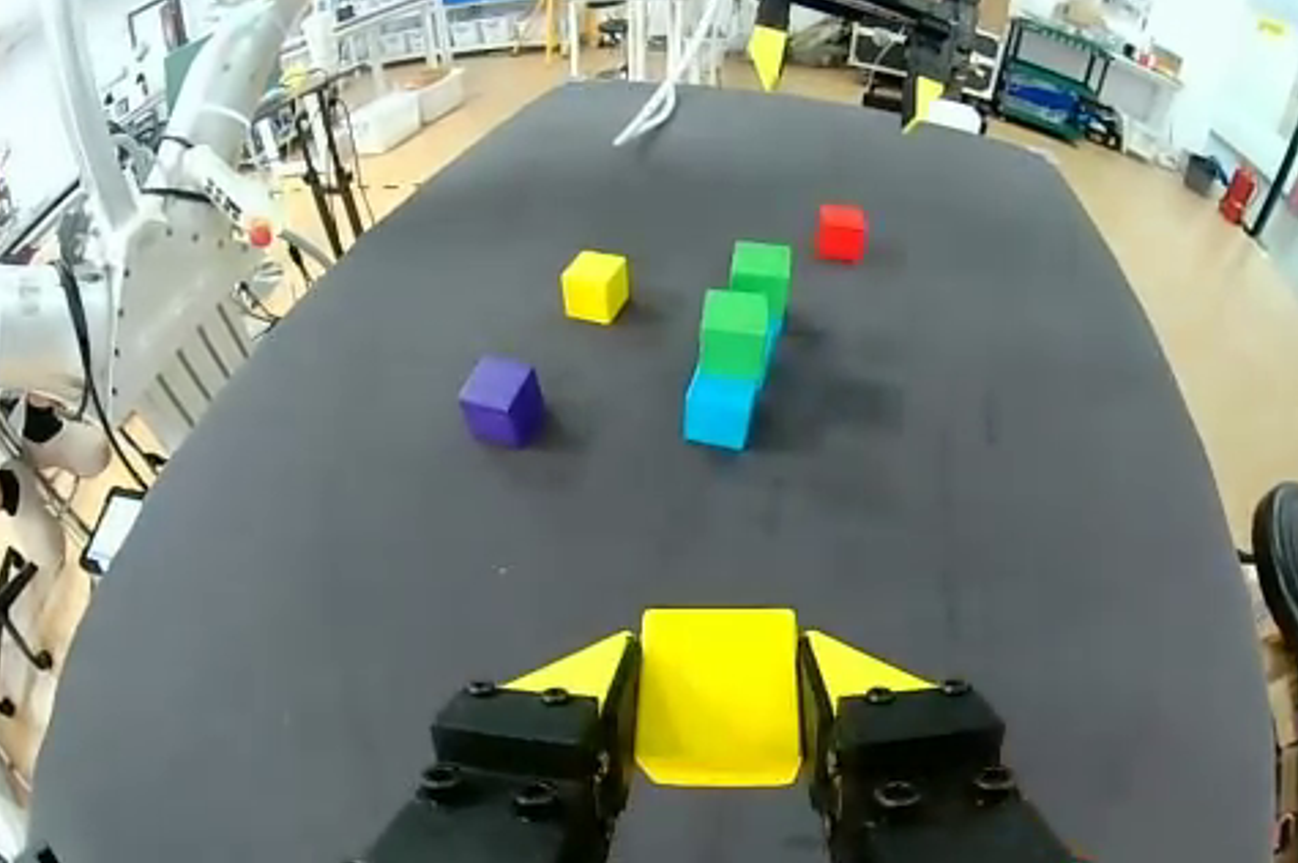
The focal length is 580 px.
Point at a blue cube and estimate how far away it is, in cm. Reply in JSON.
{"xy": [717, 402], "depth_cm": 27.0}
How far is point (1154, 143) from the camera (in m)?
3.215
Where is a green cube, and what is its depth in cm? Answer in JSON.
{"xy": [736, 315], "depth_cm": 25.9}
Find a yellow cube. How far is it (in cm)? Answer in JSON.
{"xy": [597, 279], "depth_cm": 32.1}
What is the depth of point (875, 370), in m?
0.330
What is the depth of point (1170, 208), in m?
2.671
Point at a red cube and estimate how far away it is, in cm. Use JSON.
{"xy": [840, 219], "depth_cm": 38.8}
